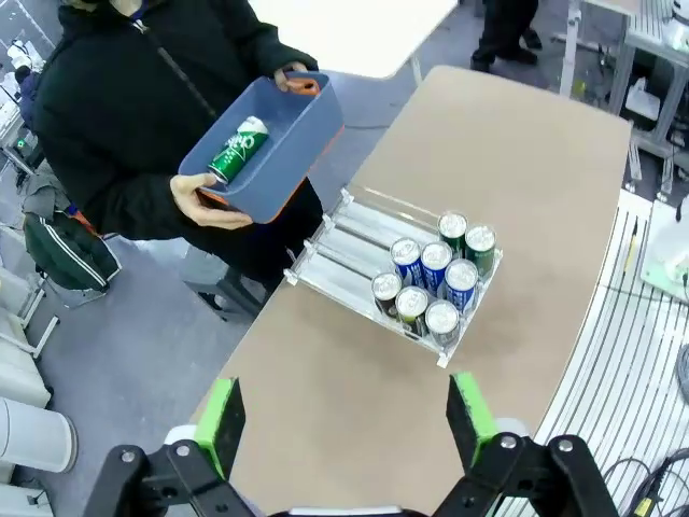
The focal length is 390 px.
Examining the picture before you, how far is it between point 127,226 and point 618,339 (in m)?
1.059

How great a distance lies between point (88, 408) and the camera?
1842 millimetres

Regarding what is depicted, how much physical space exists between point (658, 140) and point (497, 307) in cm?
172.7

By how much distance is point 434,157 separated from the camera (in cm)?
88.0

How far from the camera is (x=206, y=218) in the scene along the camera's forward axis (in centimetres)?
59.6

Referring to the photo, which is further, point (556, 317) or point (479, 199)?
point (479, 199)

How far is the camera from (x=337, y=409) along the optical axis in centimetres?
68.4

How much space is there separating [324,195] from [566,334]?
163.9 centimetres

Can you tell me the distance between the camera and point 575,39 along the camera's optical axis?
1.348 m

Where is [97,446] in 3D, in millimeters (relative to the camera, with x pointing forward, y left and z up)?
(1713, 1428, -1062)

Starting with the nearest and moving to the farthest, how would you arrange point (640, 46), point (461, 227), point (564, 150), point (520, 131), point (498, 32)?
point (461, 227)
point (564, 150)
point (520, 131)
point (640, 46)
point (498, 32)

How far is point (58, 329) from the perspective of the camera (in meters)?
2.213

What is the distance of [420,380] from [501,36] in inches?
84.98

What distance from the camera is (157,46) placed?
560 millimetres

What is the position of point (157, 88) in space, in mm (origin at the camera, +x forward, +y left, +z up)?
(593, 340, 310)

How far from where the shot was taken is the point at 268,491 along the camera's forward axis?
0.640m

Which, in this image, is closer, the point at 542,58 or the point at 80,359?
the point at 80,359

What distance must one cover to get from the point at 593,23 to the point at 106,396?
4357 millimetres

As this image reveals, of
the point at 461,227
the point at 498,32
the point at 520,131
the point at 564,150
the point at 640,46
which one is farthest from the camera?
the point at 498,32

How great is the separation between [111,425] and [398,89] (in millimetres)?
2690

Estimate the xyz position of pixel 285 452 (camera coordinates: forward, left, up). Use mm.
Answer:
(669, 116, -365)

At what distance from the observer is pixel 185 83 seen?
0.623 meters

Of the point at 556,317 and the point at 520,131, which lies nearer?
the point at 556,317
